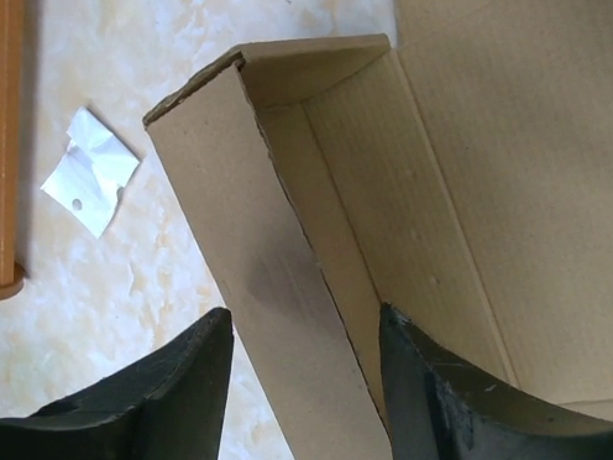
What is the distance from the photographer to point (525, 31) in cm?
18.2

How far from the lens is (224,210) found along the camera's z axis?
15.1 centimetres

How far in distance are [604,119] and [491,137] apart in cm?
3.9

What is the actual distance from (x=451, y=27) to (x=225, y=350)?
0.150 meters

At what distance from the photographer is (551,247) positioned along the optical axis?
197 mm

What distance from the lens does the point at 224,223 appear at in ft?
0.502

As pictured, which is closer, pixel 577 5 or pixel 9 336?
pixel 577 5

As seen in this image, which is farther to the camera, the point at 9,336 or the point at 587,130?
the point at 9,336

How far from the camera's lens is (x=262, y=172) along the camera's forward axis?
0.446 feet

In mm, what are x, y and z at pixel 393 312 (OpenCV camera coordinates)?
(25, 23, 135)

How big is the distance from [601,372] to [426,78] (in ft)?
0.472

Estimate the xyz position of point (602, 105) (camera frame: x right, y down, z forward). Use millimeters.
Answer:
(107, -45, 177)

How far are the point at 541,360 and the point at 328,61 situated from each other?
156 millimetres

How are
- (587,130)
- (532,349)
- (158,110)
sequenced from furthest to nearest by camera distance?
(532,349) > (587,130) > (158,110)

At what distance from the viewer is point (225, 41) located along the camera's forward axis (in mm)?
240

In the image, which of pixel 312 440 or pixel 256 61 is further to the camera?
pixel 312 440

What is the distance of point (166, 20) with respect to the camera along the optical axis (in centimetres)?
25.2

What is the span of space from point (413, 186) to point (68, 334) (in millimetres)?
303

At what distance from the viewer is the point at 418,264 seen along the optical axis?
225mm

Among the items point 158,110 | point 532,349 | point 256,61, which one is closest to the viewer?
point 256,61

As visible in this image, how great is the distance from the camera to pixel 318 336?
0.145 metres

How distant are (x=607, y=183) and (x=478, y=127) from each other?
0.052 meters

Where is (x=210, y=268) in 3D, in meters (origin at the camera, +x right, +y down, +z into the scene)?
(-0.033, 0.013, 0.166)
